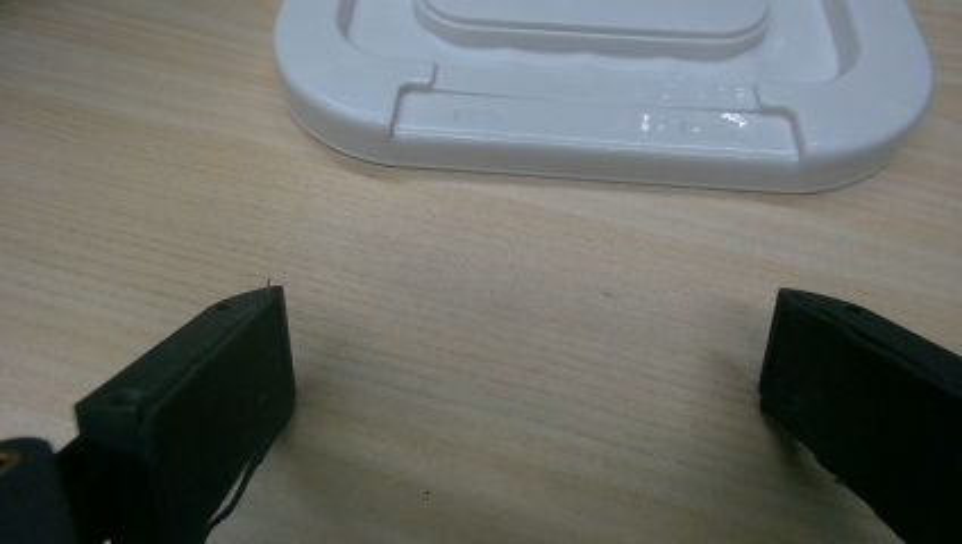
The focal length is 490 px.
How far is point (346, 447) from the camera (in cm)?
9.3
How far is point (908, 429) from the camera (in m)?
0.063
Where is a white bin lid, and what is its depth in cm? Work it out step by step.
Position in the image: (613, 87)
Endpoints: (284, 96), (929, 96)
Size in the image = 929 − 284 = 645 px
True size ≈ 15.6 cm
Depth = focal length × true size / size in the image = 490 × 15.6 / 645 = 11.9 cm
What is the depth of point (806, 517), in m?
0.087
